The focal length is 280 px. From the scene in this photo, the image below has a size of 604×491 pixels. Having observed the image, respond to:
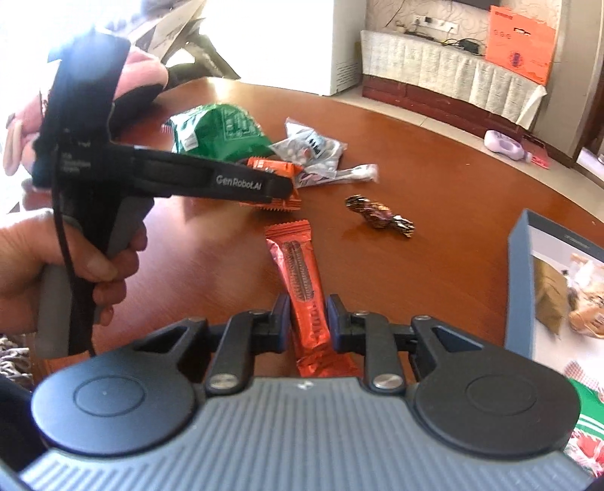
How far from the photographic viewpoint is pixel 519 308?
15.8 centimetres

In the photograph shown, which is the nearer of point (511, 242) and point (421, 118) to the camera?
point (511, 242)

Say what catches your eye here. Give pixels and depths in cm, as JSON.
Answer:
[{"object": "long orange snack bar", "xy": [302, 287], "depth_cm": 12.9}]

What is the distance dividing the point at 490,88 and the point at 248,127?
1.691 m

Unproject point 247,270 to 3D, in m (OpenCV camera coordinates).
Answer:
(-0.050, 0.032, 0.220)

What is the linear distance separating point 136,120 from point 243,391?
23.80 inches

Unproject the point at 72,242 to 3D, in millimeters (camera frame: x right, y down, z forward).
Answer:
(-125, 6, 108)

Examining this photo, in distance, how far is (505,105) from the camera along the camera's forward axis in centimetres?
125.6

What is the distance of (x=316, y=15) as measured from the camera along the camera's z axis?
1392 millimetres

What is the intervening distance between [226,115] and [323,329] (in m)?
0.270

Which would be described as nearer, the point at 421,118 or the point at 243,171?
the point at 243,171

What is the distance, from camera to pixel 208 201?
28.0 cm

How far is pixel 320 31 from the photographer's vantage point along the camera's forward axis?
1.465 meters

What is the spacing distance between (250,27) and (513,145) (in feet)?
6.629

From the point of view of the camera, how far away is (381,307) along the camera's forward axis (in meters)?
0.196

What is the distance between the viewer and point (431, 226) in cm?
25.5

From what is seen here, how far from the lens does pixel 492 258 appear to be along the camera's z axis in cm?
22.5

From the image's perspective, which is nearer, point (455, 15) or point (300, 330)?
point (300, 330)
